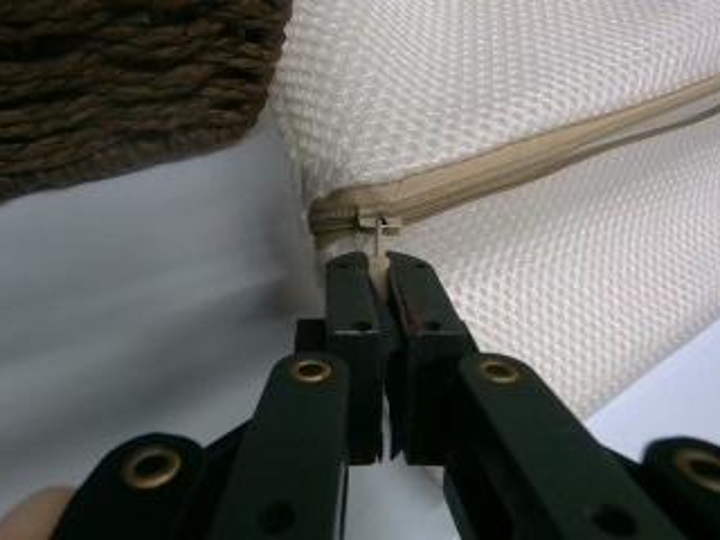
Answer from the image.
**Question:** Camera distance of the surface at 176,181? Measure in millimetres. Roughly is fine.
**Answer:** ~128 mm.

**Question:** Camera distance of the surface at 257,48? Measure in millimetres. Roughly is fine.
**Answer:** ~111 mm.

**Question:** Camera distance of the surface at 271,176? Measure in millimetres. Roughly is fine.
**Answer:** ~141 mm.

**Question:** Camera distance of the surface at 309,277? Measure in millimetres. Roughly is fine.
**Answer:** ~133 mm.

